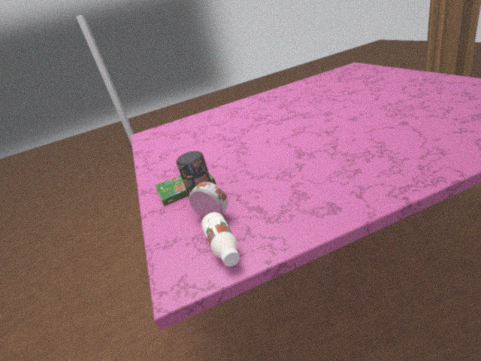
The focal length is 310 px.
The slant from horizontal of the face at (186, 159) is 2°.
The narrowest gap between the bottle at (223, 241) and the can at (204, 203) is 1.7 centimeters.
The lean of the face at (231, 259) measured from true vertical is 0°.
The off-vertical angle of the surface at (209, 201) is 0°.
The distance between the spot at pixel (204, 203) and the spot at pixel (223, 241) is 13.6 centimeters.
